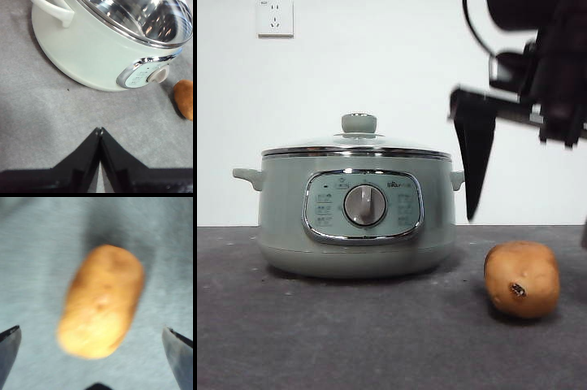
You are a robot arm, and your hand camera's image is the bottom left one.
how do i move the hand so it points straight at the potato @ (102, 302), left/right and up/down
0.5 cm right, 1.2 cm up.
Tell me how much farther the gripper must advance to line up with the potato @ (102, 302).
2.0 cm.
